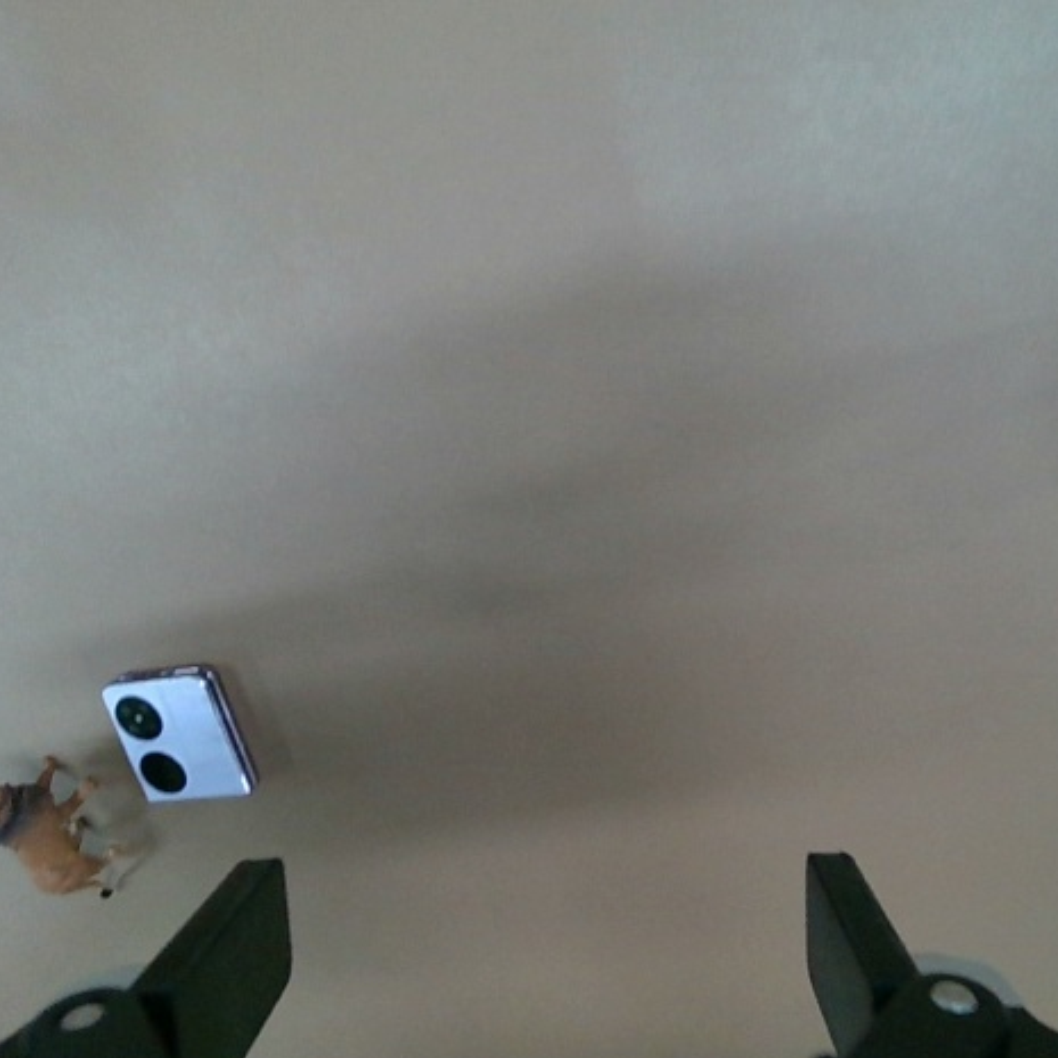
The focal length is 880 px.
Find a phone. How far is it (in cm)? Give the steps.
Position in the image: (174, 717)
Edges: (153, 669), (204, 798)
Size in pixels = √((204 − 153)² + (798 − 669)²) = 139 px
True size ≈ 8.9 cm
Depth = focal length × true size / size in pixels = 880 × 8.9 / 139 = 56.3 cm
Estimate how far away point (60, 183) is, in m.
0.44
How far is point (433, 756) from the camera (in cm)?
53.0
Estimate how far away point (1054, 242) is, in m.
0.37
